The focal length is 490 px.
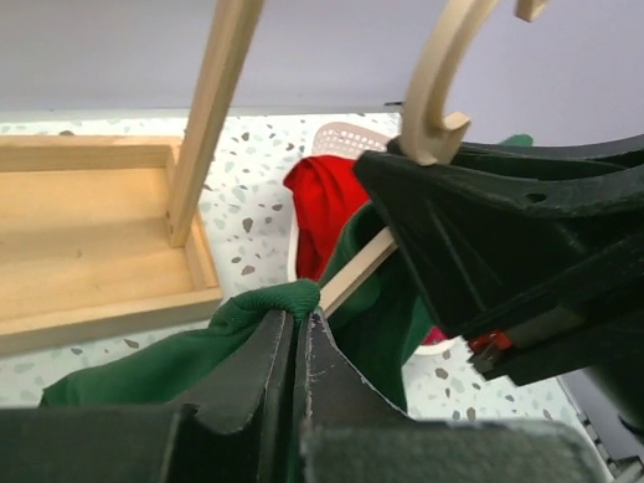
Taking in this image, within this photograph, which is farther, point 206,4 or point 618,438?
point 618,438

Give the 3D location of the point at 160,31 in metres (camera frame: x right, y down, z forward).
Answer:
(-0.212, -0.276, 0.631)

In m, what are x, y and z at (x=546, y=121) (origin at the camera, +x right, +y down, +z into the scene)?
(0.358, -0.192, 0.761)

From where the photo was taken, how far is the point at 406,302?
0.695ft

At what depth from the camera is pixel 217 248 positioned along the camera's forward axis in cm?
63.4

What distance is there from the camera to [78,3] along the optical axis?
55.5 cm

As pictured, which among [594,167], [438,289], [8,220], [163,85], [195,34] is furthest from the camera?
[163,85]

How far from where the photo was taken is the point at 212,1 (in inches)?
24.53

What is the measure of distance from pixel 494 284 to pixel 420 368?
524 mm

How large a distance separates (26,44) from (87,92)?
0.10m

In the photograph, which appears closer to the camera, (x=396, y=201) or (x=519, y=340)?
(x=519, y=340)

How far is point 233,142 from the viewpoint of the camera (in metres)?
0.74

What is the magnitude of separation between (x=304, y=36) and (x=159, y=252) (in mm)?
399

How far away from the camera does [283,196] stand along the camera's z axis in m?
0.72

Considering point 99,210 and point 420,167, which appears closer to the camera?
point 420,167

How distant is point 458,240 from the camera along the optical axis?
174 millimetres

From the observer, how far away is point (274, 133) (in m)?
0.79

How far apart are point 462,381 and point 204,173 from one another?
0.46 m

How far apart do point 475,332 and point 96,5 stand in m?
0.60

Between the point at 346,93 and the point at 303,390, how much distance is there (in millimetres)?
871

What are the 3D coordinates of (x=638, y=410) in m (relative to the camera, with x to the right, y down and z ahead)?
(0.097, 0.052, 0.147)

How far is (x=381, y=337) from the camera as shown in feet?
0.70

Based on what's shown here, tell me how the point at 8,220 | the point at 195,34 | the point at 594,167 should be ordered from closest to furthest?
1. the point at 594,167
2. the point at 8,220
3. the point at 195,34
